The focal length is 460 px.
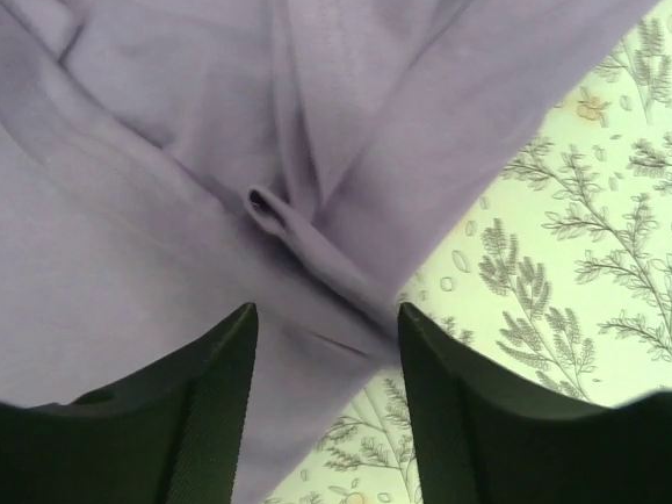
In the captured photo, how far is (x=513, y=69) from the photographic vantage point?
0.19m

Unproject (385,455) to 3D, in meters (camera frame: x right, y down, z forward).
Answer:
(0.023, 0.094, 0.210)

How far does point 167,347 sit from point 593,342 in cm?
19.1

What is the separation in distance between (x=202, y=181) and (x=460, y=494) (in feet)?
0.49

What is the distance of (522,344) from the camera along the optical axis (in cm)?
20.8

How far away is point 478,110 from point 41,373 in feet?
0.71

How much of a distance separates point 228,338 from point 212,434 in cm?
3.2

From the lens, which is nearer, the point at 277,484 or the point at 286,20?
the point at 286,20

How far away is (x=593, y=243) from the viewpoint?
203 millimetres

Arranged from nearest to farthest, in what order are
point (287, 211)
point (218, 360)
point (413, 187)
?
1. point (218, 360)
2. point (287, 211)
3. point (413, 187)

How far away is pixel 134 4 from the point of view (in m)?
0.17

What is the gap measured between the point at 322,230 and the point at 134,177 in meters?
0.08

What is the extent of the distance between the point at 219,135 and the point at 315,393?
0.375 feet

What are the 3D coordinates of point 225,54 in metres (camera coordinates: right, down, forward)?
(-0.043, -0.078, 0.178)

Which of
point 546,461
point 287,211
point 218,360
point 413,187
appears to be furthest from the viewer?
point 413,187

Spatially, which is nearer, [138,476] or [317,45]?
[138,476]

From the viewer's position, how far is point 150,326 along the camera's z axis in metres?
0.19

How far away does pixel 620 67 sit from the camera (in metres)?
0.19

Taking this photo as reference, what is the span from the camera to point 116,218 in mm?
181

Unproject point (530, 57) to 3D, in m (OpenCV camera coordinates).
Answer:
(0.081, -0.081, 0.189)

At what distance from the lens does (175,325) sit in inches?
7.45

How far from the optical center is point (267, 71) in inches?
7.07

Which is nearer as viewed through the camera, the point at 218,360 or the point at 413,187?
the point at 218,360
